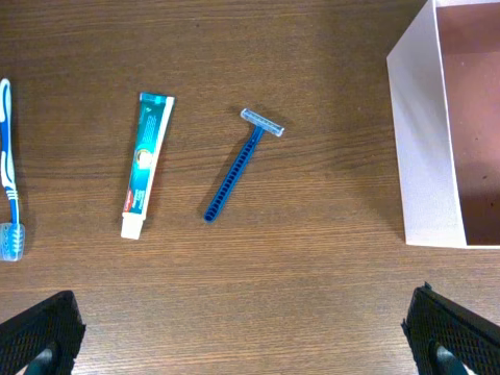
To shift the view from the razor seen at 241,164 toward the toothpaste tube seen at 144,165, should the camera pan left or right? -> Left
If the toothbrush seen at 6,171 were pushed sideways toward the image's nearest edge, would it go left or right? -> Left
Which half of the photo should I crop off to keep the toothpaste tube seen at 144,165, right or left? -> Right
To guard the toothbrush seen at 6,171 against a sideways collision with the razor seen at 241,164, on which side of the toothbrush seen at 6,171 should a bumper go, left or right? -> Right
